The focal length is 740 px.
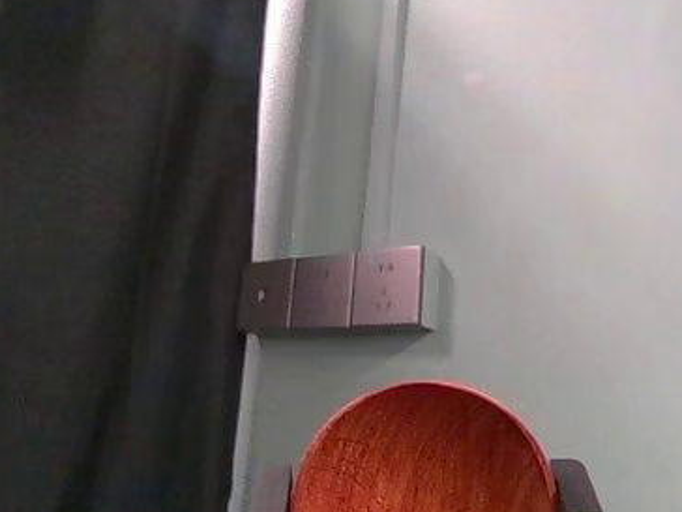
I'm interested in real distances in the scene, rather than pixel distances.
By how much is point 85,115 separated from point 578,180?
22.00 inches

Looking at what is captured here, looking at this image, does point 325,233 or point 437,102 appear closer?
point 437,102

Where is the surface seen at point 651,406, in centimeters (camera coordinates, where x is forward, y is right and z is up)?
(65.7, 27.9, -13.5)

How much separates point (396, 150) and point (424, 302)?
0.204 m

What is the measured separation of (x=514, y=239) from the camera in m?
0.772

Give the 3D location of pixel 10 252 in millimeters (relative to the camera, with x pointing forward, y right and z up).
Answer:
(801, -353, 5)

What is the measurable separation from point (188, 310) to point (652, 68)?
23.24 inches

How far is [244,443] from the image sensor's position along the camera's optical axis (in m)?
0.915

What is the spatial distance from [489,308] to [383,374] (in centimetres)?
14.4

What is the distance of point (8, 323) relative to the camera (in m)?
0.796

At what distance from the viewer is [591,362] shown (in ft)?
2.286

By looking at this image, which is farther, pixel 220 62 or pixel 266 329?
pixel 220 62

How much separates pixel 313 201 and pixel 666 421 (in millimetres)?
490

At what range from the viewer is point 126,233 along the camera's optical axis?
87.6 cm

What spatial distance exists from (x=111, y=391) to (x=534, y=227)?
504 millimetres

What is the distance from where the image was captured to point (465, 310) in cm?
78.7

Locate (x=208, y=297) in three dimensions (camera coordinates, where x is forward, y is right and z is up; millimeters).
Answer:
(920, -162, -50)

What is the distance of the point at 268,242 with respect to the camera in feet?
3.140

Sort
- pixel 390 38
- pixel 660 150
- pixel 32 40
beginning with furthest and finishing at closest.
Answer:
pixel 390 38 > pixel 32 40 > pixel 660 150

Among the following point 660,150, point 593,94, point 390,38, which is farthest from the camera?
point 390,38

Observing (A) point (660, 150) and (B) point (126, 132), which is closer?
(A) point (660, 150)

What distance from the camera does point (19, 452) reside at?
2.596ft

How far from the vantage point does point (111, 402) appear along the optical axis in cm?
85.1
